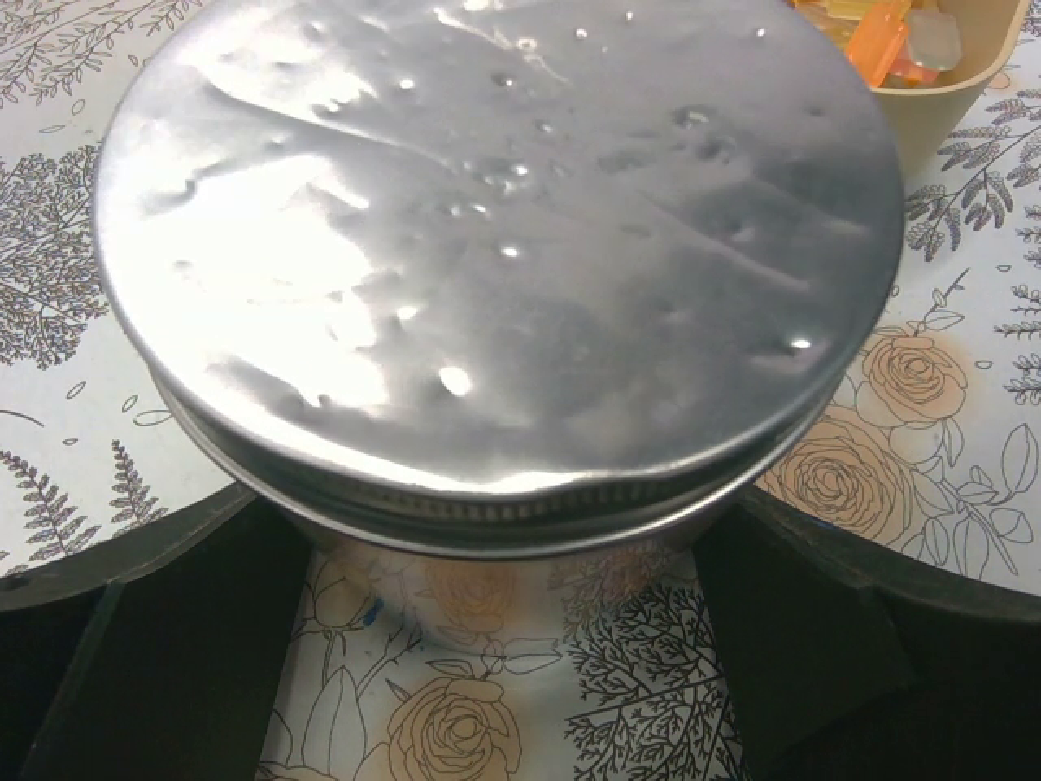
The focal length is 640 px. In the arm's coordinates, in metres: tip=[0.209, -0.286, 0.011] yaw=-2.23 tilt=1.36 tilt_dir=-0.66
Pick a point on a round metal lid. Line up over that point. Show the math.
Round metal lid: at (472, 248)
Spot straight below the gripper: (501, 473)
Error right in the image ≈ -0.005 m
Error up in the image ≈ -0.013 m (measured parallel to the ground, though from here the point appears above the landing spot)
Image right, in the arm's axes = (cos(yaw), sin(yaw)) = (cos(-2.23), sin(-2.23)) = (-0.612, -0.790)
Image up, in the arm's axes = (-sin(yaw), cos(yaw)) = (0.790, -0.612)
Move = error right × image right + error up × image up = -0.005 × (-0.612, -0.790) + (-0.013) × (0.790, -0.612) = (-0.007, 0.012) m
New position = tip + move = (0.209, -0.286) + (-0.007, 0.012) = (0.202, -0.274) m
Length of the move = √((-0.007)² + 0.012²) = 0.014 m
Lined up already (within 0.02 m)? 0.014 < 0.02, so yes
